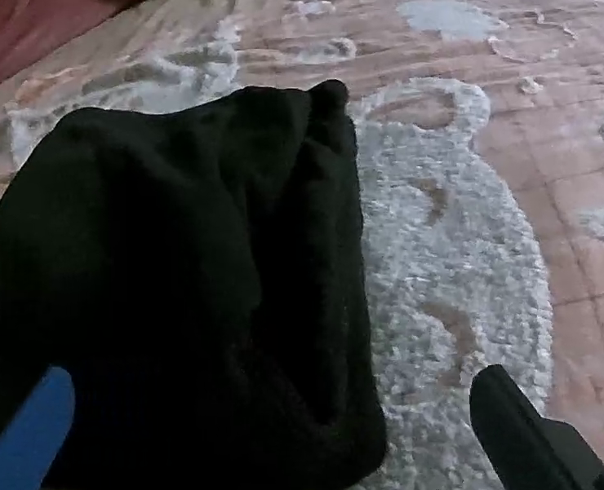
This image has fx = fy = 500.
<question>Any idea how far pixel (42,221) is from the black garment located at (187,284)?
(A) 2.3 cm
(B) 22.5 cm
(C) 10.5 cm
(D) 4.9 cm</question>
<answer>C</answer>
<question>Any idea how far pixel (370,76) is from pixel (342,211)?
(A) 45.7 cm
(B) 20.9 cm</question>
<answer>B</answer>
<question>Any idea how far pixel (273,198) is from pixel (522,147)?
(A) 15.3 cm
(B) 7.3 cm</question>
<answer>A</answer>
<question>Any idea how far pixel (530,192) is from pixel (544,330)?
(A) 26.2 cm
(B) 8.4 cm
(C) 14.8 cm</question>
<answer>B</answer>
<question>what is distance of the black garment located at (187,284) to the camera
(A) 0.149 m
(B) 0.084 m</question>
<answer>A</answer>
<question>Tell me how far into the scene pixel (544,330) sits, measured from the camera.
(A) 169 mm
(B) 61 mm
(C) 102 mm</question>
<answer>A</answer>
